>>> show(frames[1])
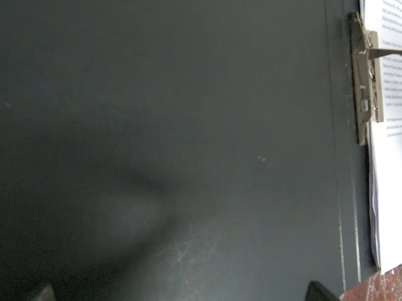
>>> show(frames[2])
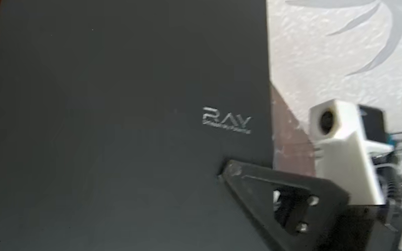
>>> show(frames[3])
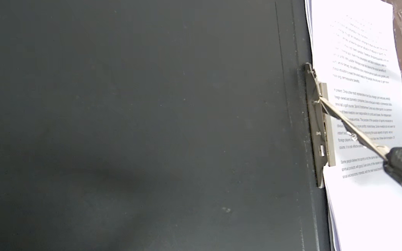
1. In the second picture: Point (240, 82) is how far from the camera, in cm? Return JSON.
{"estimate_cm": 30.6}
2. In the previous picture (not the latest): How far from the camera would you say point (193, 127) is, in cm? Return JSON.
{"estimate_cm": 27.7}
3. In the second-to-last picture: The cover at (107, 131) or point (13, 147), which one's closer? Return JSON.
{"estimate": "point (13, 147)"}
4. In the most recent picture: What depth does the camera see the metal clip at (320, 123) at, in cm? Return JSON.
{"estimate_cm": 23.6}
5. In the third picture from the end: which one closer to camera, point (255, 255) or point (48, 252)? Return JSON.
{"estimate": "point (48, 252)"}
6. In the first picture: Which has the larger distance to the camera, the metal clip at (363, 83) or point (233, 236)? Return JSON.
{"estimate": "metal clip at (363, 83)"}
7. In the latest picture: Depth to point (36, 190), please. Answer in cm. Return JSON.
{"estimate_cm": 9.1}
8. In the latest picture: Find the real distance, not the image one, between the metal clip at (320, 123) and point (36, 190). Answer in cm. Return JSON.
{"estimate_cm": 22.0}
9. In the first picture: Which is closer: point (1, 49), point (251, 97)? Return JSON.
{"estimate": "point (1, 49)"}
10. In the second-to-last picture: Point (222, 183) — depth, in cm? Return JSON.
{"estimate_cm": 27.7}
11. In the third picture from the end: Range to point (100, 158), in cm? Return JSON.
{"estimate_cm": 10.4}
